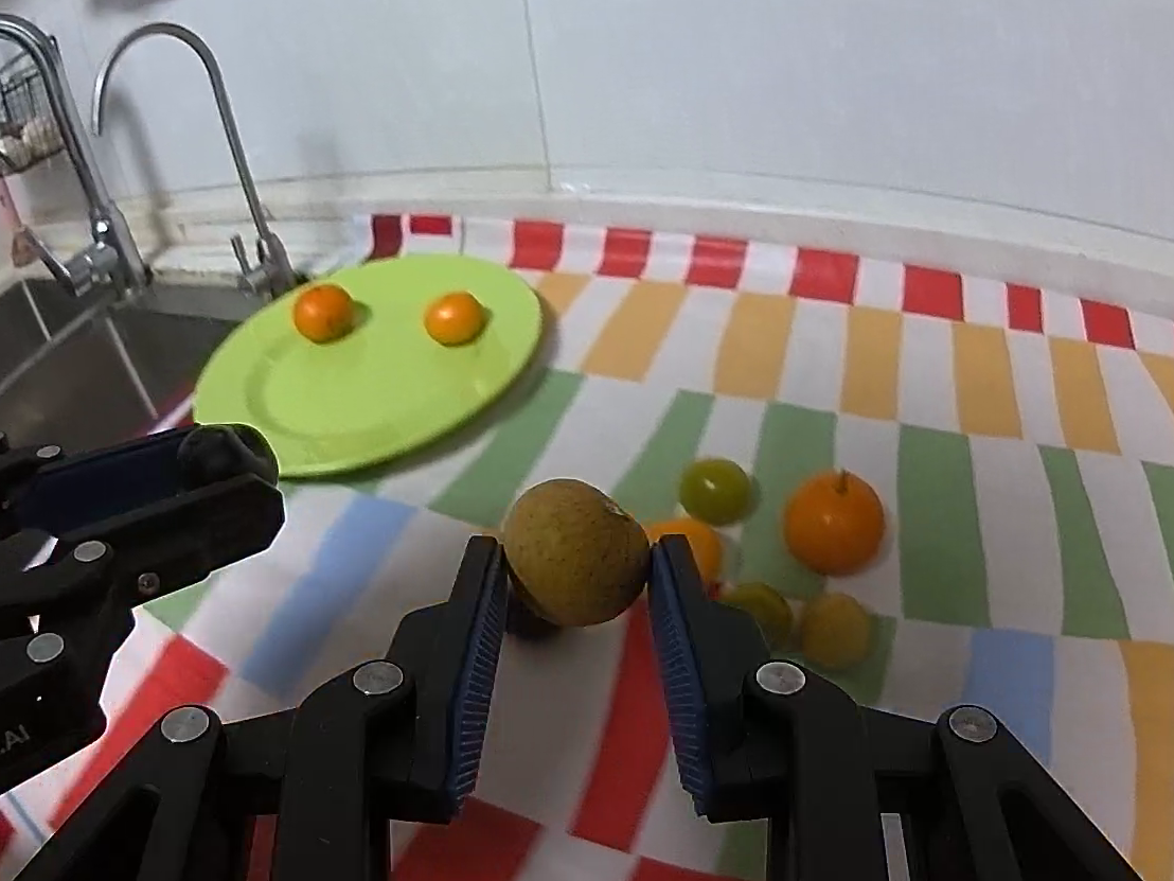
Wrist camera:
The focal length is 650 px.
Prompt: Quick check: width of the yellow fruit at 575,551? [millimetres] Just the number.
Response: 29

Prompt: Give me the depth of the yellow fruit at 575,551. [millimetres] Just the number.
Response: 114

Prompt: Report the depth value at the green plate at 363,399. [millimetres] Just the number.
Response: 361

